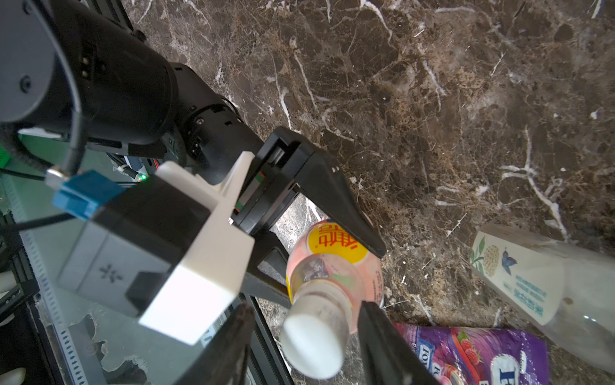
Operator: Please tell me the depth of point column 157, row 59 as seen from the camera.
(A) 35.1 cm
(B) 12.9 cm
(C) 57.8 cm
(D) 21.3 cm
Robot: (B)
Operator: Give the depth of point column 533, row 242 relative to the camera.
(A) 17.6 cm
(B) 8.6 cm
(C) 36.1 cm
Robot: (A)
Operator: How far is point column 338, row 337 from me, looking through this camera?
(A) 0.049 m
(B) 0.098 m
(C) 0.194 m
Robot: (B)
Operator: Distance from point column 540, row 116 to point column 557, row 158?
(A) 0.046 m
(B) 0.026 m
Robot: (A)
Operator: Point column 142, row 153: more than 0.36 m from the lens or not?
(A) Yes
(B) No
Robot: (B)
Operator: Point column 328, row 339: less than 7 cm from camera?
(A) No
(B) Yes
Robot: (A)
